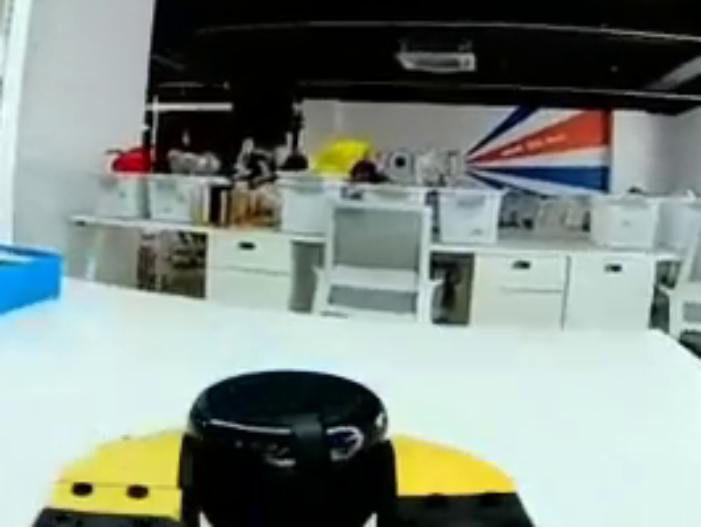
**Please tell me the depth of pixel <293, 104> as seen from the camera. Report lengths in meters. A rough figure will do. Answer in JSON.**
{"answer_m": 6.0}

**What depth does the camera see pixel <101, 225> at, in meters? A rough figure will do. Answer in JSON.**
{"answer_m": 2.8}

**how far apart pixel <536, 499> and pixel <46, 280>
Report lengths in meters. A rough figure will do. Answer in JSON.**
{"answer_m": 0.9}

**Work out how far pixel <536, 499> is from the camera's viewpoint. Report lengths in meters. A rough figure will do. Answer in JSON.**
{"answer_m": 0.4}

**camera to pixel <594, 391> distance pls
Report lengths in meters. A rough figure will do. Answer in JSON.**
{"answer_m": 0.7}

